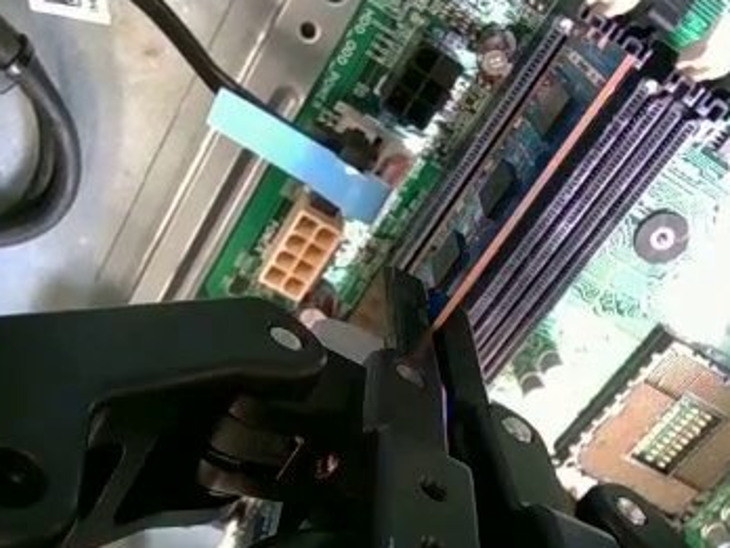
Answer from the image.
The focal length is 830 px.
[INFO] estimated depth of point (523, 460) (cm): 11.8
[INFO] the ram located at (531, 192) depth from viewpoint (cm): 16.8
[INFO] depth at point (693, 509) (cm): 21.2
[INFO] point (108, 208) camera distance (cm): 19.2
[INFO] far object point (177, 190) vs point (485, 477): point (177, 190)
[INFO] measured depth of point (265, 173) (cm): 17.5
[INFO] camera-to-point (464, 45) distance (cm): 16.2
